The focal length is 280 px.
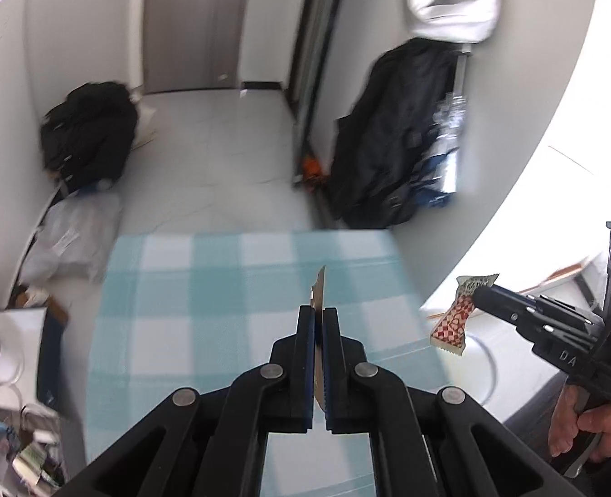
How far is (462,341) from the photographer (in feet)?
0.58

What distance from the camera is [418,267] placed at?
24.62 inches

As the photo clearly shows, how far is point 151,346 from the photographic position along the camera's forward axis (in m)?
0.27

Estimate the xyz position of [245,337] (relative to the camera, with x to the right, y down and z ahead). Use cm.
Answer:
(-7.0, 10.2, 30.9)

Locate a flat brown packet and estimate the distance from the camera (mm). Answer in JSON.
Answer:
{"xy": [318, 290], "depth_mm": 131}

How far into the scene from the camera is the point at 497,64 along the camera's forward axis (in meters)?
0.32

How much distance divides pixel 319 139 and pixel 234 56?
1.40m

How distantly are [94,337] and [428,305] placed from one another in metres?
0.66

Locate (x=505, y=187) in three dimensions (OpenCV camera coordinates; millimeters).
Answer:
(331, -102, 369)

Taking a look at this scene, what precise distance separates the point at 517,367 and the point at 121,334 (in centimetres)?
114.8

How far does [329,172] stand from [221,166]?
26.98 inches

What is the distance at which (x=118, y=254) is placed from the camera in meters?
0.34

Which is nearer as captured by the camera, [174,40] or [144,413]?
[144,413]

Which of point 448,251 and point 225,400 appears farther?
point 448,251

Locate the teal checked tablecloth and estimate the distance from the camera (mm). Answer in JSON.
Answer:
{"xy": [207, 315], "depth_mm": 316}

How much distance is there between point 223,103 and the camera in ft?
5.86

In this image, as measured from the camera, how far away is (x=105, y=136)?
29.62 inches

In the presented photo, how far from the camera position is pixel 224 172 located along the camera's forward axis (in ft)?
3.99

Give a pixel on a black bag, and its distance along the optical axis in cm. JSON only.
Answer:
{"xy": [89, 133], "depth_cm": 69.9}
